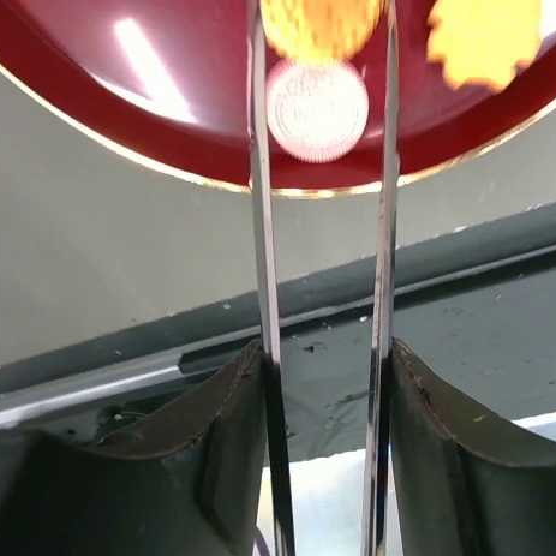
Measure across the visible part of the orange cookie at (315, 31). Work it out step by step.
Real size ≈ 4.1 cm
Edge pixels: (265, 31), (372, 31)
Apparent size = 372 - 265 = 107 px
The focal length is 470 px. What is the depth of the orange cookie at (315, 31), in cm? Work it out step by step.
Distance = focal length * real size / apparent size = 470 * 4.1 / 107 = 18.0 cm
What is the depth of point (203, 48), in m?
0.20
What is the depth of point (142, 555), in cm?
5.4
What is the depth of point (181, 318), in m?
0.29
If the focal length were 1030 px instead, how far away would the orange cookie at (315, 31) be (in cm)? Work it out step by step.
Distance = focal length * real size / apparent size = 1030 * 4.1 / 107 = 39.5 cm
